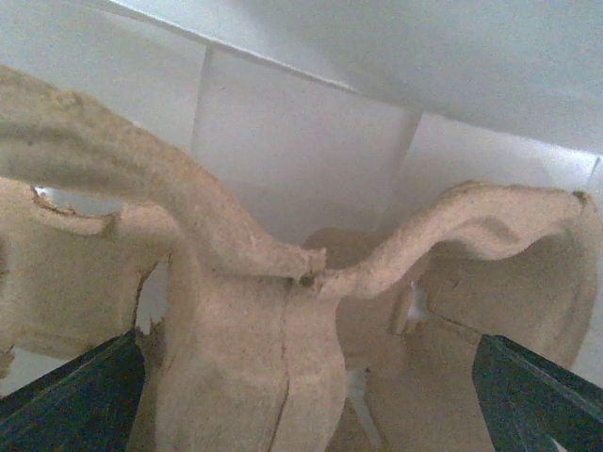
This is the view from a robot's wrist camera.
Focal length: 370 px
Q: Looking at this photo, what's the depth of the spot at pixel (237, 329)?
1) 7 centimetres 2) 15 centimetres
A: 1)
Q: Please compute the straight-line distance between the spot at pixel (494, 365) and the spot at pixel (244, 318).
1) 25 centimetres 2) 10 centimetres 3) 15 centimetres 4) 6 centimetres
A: 4)
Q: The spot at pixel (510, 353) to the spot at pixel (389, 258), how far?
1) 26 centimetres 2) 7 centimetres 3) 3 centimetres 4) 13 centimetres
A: 3)
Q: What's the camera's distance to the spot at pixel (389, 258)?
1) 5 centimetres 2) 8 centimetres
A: 2)
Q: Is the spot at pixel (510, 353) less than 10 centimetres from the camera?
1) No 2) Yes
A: 2)
